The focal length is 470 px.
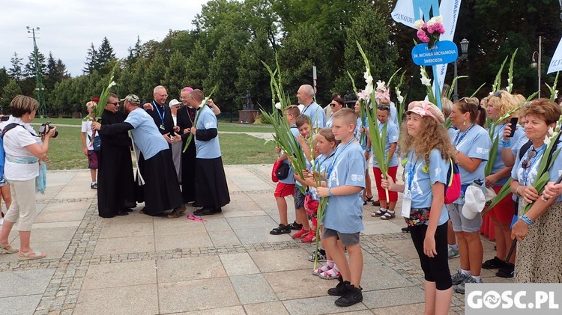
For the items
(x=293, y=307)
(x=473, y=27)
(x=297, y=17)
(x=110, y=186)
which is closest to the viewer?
(x=293, y=307)

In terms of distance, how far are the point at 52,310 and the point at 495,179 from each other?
4.30m

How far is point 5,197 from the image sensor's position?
688 centimetres

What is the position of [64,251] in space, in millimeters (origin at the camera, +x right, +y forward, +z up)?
(-2561, 5543, -1119)

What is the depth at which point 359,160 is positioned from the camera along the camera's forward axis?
12.5 ft

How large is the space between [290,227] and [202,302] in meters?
2.52

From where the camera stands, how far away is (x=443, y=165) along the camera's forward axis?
10.4 feet

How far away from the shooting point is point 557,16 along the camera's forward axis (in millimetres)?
30844

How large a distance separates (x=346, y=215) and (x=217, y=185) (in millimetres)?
3779

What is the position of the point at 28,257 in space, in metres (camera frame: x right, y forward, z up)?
(-2.83, 5.25, -1.13)

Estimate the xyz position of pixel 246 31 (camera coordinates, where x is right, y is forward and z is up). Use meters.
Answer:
(-3.83, 51.41, 13.92)

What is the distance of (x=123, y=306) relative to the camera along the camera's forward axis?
3.97 meters

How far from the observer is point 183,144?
8148mm

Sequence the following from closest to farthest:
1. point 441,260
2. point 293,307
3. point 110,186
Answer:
point 441,260 → point 293,307 → point 110,186

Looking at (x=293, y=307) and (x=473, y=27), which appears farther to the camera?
(x=473, y=27)

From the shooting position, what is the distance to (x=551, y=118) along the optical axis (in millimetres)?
3508

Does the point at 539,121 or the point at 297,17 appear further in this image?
the point at 297,17

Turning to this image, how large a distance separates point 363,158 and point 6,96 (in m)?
88.6

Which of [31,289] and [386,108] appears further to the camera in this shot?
[386,108]

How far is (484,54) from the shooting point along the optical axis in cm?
3509

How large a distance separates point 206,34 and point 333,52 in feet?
74.6

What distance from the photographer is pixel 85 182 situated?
1058 cm

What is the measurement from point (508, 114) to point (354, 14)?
35818mm
